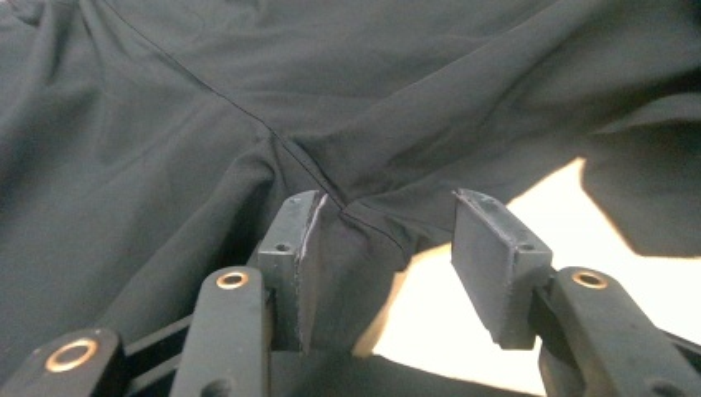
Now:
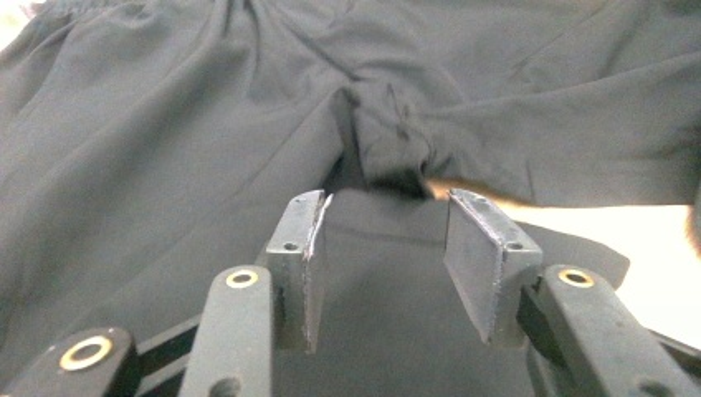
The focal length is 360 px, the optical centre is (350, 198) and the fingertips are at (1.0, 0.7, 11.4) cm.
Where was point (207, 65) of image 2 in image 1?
[29, 126]
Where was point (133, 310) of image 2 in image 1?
out of view
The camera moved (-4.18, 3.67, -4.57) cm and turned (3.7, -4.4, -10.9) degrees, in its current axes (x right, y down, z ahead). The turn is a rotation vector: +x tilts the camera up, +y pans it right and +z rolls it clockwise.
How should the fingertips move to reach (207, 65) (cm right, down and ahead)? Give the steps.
Match in image 1: (29, 126)
Lens distortion: small
Corrected for the turn = (29, 126) rotated by (-3.7, 4.4, 10.9) degrees = (95, 101)
Disparity in x = 95 - 207 = -112 px
Pixels from centre = 95 - 350 = -255 px
Depth = (focal length * move right - pixels from centre * move ahead) / disparity = (360 * (-4.18) - (-255) * (-4.57)) / (-112) = (-1504.8 - 1165.35) / (-112) = -2670.15 / (-112) = 23.8 cm
Right of the camera = (x - centre x) * depth / focal length = (207 - 350) * 23.8 / 360 = -9.5 cm
Down from the camera = (y - centre y) * depth / focal length = (65 - 198) * 23.8 / 360 = -8.8 cm
From the fingertips = (right, down, depth) - fingertips = (-9.5, -8.8, 23.8) - (1.0, 0.7, 11.4) = (-10.5, -9.5, 12.4) cm
If I closed now, would that point be between the fingertips? no
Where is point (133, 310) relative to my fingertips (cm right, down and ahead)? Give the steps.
Match in image 1: out of view, so can't triangulate
Depth by eye ≈ 14.7 cm
Right of the camera = (x - centre x) * depth / focal length = (133 - 350) * 14.7 / 360 = -8.9 cm
Down from the camera = (y - centre y) * depth / focal length = (310 - 198) * 14.7 / 360 = 4.6 cm
From the fingertips = (right, down, depth) - fingertips = (-8.9, 4.6, 14.7) - (1.0, 0.7, 11.4) = (-9.9, 3.9, 3.3) cm
If I closed now, would that point be between the fingertips? no
